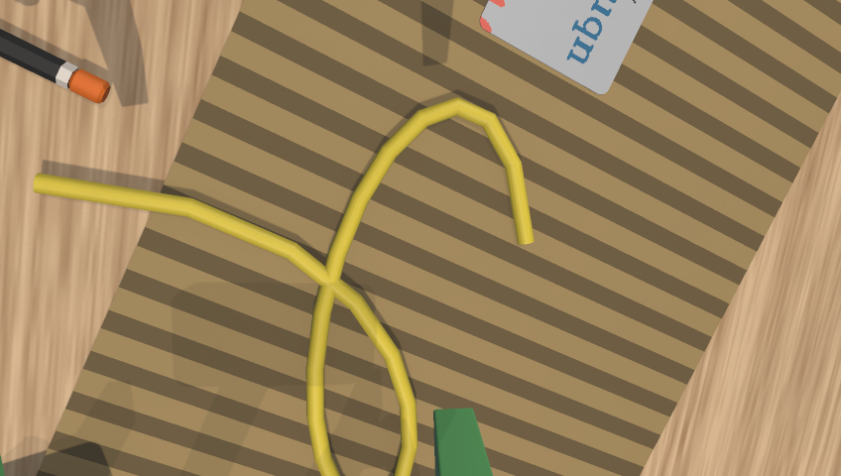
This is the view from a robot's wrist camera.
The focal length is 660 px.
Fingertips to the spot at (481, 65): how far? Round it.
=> 16 centimetres
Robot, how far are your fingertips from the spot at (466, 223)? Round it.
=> 14 centimetres
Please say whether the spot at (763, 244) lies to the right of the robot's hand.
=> yep
